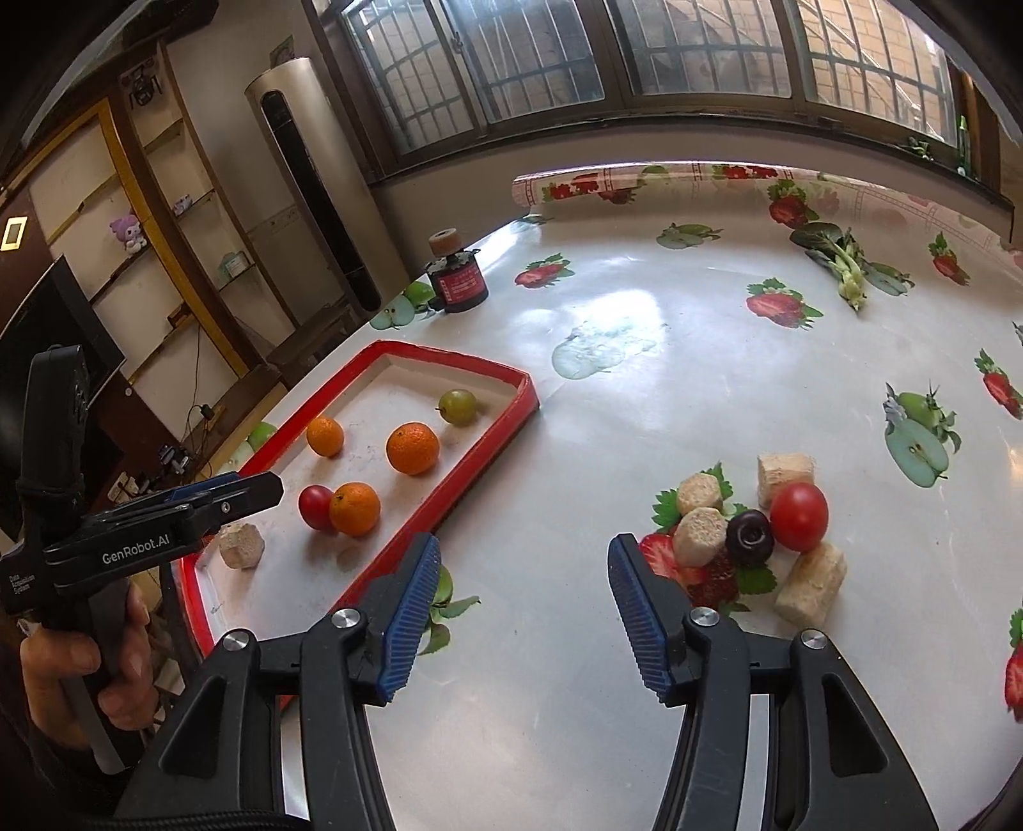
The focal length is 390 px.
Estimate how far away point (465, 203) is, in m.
1.577
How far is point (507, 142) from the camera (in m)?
1.229
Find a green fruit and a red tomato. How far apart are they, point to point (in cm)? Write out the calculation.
Green fruit: pixel (456, 405), depth: about 27.7 cm
Red tomato: pixel (800, 506), depth: about 13.8 cm
Gap in the image plane: about 17.6 cm
Depth gap = 27.7 - 13.8 = 13.9 cm
Straight-line distance = sqrt(gap in the image plane^2 + depth gap^2) = sqrt(17.6^2 + 13.9^2) = 22.4 cm
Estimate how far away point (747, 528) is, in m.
0.158
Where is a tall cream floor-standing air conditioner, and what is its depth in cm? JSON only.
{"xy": [335, 188], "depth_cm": 143.7}
